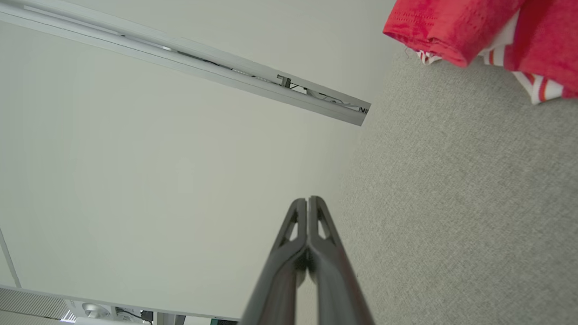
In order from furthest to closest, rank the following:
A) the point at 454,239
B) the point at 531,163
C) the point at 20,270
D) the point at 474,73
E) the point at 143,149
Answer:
1. the point at 20,270
2. the point at 143,149
3. the point at 474,73
4. the point at 454,239
5. the point at 531,163

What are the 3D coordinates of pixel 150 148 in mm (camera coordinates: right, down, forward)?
(-380, -37, 757)

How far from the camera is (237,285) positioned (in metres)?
0.991

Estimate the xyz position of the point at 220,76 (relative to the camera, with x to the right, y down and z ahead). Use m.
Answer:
(-0.167, -0.208, 0.677)

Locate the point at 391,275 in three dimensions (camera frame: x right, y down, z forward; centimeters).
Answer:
(9.2, 10.2, 23.0)

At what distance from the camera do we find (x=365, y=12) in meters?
0.605

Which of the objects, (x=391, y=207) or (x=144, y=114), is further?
(x=144, y=114)

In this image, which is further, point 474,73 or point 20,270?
point 20,270

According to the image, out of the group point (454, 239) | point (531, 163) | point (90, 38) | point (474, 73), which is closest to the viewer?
point (531, 163)

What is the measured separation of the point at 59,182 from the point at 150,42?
0.512m

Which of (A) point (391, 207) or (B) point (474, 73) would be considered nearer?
(B) point (474, 73)

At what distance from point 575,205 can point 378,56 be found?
60.1cm

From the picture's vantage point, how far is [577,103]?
0.129 meters

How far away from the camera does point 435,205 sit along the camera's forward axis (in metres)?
0.204

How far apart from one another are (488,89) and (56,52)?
859 millimetres

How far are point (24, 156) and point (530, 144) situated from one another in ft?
3.561

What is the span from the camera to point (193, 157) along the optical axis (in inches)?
30.25

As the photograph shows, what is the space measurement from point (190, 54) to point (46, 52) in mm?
339

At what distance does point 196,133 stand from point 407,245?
0.643m

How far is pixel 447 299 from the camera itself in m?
0.166

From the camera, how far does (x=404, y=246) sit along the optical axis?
0.735ft

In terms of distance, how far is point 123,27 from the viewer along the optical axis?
63.1 cm

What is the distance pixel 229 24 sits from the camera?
626 millimetres
